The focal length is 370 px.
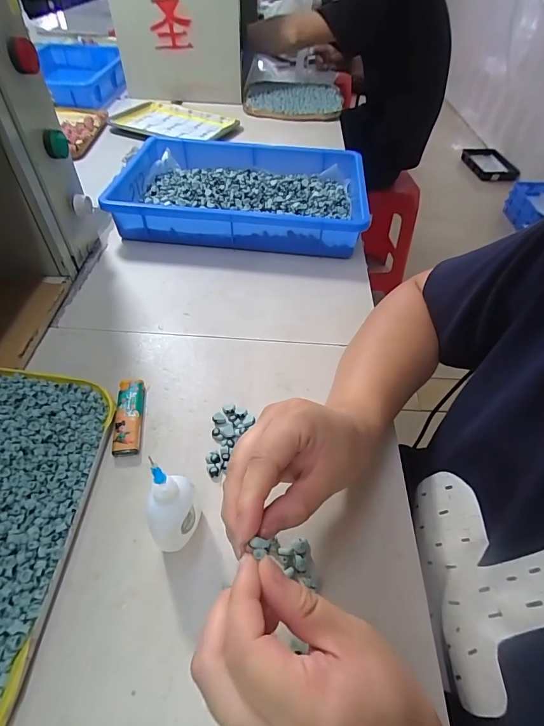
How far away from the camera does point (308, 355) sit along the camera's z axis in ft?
1.373

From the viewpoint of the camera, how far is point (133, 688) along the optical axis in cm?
23.0

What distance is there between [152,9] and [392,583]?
1.146 meters

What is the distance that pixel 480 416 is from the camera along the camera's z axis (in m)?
0.283

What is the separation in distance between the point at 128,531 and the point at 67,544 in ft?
0.137

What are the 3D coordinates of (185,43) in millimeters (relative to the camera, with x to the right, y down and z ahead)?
(-205, -753, 880)

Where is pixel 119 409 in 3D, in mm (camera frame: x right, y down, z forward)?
(-143, 44, 350)

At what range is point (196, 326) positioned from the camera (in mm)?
437

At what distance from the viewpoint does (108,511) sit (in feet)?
0.980

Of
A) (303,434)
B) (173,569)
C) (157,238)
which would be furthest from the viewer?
(157,238)

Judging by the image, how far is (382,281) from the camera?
5.228ft

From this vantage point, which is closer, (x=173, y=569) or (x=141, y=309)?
(x=173, y=569)

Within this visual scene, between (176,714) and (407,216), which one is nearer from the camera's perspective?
(176,714)

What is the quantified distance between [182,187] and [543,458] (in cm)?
60.2

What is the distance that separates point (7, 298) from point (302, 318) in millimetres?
378

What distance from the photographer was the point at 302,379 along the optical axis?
0.395 m

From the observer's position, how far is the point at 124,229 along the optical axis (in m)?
0.533

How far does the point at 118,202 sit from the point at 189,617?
1.578 feet

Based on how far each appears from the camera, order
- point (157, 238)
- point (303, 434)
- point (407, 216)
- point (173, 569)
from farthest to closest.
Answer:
point (407, 216) > point (157, 238) > point (173, 569) > point (303, 434)

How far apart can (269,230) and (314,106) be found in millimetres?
672

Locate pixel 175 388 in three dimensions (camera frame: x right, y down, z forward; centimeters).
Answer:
(-9.9, 2.6, 38.1)

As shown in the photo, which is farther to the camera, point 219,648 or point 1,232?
point 1,232

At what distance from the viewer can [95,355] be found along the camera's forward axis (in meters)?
0.401
